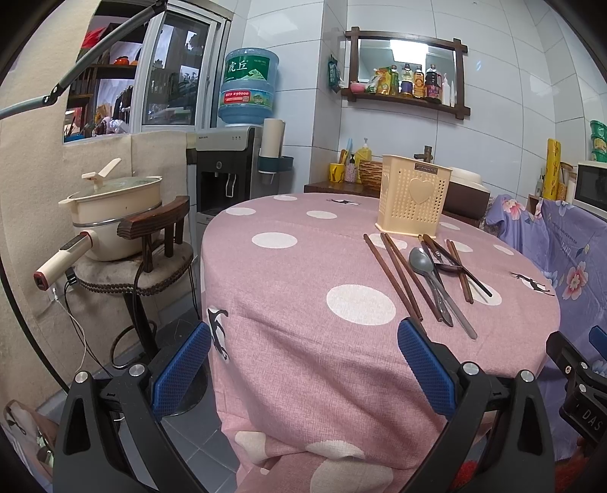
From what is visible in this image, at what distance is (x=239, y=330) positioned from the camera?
0.199 m

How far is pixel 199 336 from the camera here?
0.094 metres

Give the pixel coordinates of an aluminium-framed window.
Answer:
(171,72)

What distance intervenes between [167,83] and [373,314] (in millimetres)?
1263

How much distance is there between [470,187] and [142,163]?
1298 millimetres

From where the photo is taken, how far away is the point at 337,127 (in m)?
1.249

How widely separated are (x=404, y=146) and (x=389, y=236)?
1064 mm

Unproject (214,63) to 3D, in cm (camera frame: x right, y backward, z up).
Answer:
(-47.5, -85.0, 101.0)

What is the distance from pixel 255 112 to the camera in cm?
87.5

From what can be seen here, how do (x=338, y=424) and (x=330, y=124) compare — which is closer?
(x=338, y=424)

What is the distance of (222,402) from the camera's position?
10.74 inches

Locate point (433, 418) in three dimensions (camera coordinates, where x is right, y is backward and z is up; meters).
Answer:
(0.097, -0.122, -0.123)

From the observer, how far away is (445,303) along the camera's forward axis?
0.732 ft

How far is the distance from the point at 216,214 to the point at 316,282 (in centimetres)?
93.9

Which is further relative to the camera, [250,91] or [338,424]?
[250,91]

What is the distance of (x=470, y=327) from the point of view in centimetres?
18.0

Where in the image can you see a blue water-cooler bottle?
(249, 87)

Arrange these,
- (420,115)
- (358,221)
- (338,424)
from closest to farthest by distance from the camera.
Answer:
(338,424) → (358,221) → (420,115)

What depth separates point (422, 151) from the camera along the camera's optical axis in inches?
44.69
